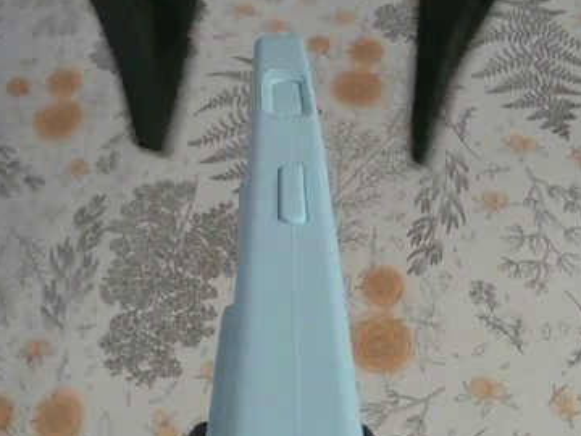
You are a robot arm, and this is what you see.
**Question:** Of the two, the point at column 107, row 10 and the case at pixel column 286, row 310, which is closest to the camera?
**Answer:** Looks like the case at pixel column 286, row 310.

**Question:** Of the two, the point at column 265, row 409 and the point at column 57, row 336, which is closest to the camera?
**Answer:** Looks like the point at column 265, row 409.

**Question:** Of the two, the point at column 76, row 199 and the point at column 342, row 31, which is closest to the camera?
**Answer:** Looks like the point at column 76, row 199.

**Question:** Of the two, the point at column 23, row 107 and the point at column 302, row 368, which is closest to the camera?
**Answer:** Looks like the point at column 302, row 368.

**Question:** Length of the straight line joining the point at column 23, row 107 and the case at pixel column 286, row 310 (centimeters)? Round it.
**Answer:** Straight line: 53 cm.

